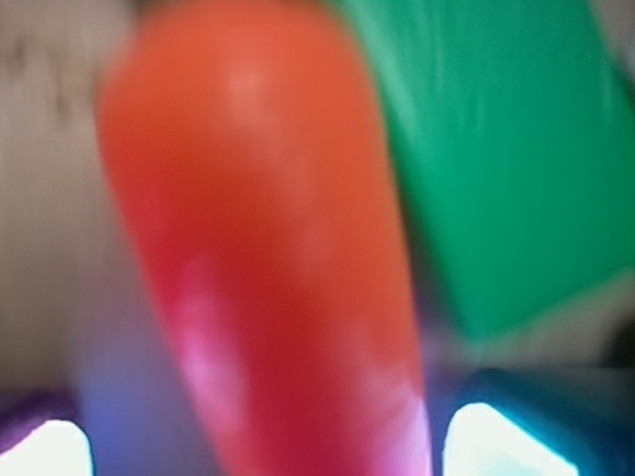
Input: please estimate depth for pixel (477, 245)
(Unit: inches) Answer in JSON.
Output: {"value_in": 2.7}
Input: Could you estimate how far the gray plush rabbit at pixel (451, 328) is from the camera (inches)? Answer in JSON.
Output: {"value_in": null}
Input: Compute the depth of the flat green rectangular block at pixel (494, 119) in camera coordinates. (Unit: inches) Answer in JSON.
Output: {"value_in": 2.7}
